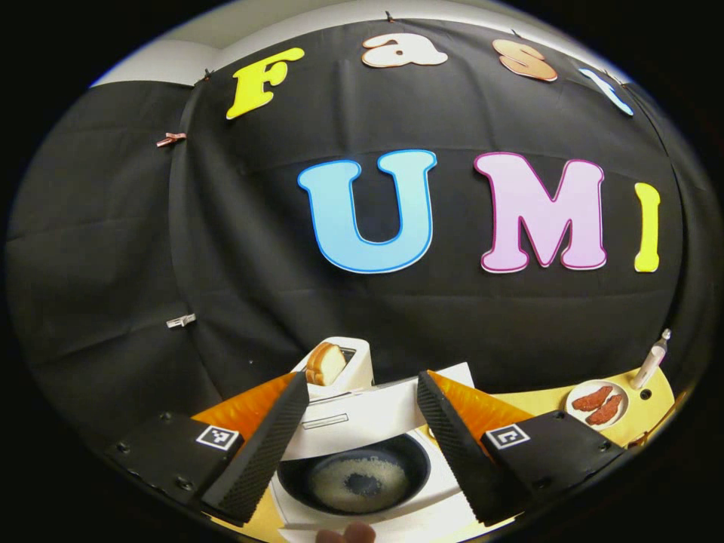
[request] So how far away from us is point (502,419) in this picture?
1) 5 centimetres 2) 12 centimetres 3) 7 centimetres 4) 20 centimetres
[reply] 3
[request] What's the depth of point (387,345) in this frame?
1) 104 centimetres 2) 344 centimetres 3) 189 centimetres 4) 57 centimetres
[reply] 4
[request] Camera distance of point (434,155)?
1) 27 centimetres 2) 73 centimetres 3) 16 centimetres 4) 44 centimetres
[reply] 4
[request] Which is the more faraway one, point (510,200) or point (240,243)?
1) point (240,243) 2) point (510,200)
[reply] 1
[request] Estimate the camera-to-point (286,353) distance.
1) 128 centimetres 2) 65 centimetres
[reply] 2
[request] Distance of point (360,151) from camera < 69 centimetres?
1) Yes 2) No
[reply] 1
